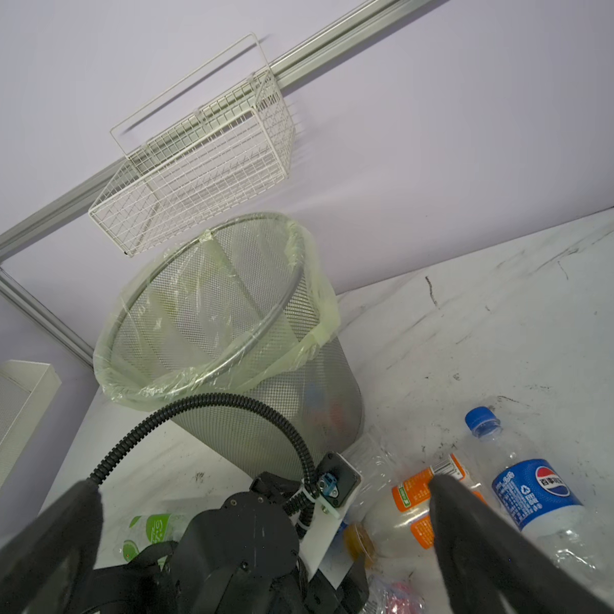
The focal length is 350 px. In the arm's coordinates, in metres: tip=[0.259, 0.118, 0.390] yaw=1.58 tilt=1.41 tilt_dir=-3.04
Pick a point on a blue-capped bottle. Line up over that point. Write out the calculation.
Blue-capped bottle: pixel (547, 512)
Where the gripper would land: below the picture
Offset right in the picture ≈ 0.109 m
Offset up in the picture ≈ 0.085 m
Picture right, in the arm's axes = (cos(yaw), sin(yaw)) = (cos(1.58), sin(1.58)) = (-0.009, 1.000)
Picture up, in the arm's axes = (-sin(yaw), cos(yaw)) = (-1.000, -0.009)
Move = offset right × picture right + offset up × picture up = 0.109 × (-0.009, 1.000) + 0.085 × (-1.000, -0.009) = (-0.086, 0.108) m
Target = tip + move = (0.259, 0.118) + (-0.086, 0.108) = (0.173, 0.226) m
Length of the move = √((-0.086)² + 0.108²) = 0.138 m
Lined up before moving (within 0.02 m)? 0.138 ≥ 0.02, so no
